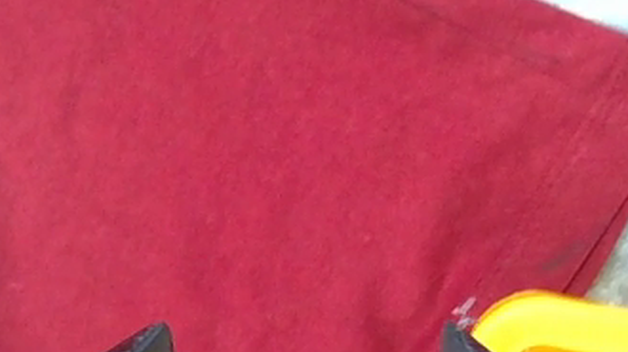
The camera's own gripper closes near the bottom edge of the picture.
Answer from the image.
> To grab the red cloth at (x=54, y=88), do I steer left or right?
left
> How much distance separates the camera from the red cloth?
0.275 m
